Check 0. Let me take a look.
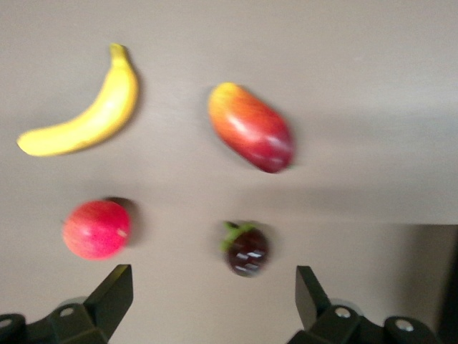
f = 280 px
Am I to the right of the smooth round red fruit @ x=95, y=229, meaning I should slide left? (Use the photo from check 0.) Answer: Yes
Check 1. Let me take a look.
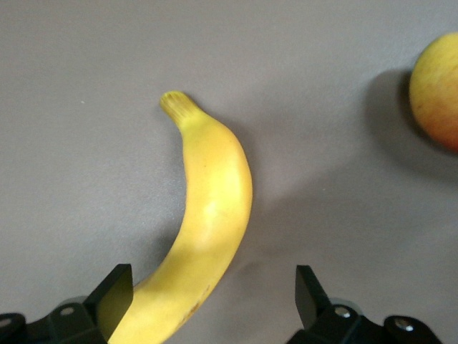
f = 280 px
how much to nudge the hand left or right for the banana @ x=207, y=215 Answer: Left: 0.2 cm
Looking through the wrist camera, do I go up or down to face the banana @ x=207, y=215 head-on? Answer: Up
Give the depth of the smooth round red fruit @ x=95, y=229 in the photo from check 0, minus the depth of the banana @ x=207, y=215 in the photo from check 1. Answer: 18.1 cm
